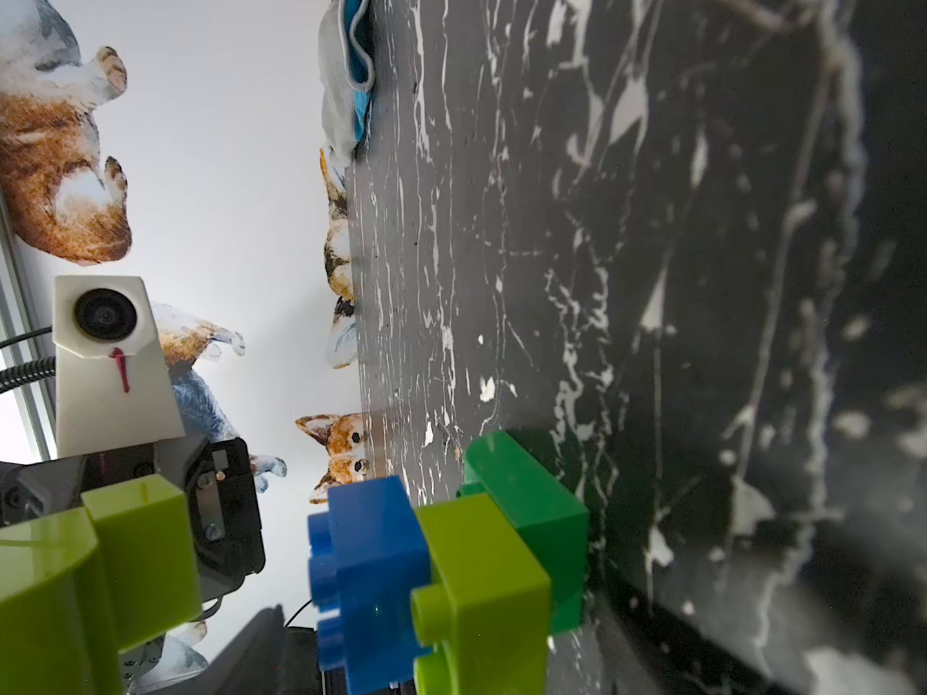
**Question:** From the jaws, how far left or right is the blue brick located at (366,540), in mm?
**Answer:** The lateral shift required before the jaws line up with the blue brick located at (366,540) is 17 millimeters to the left.

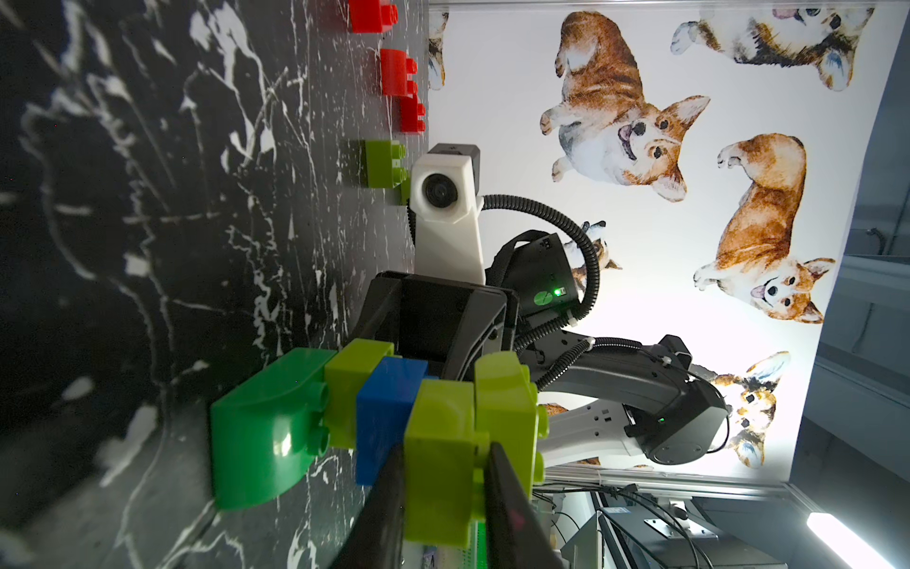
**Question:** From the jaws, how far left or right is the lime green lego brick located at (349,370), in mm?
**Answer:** The lateral shift required before the jaws line up with the lime green lego brick located at (349,370) is 35 millimeters to the left.

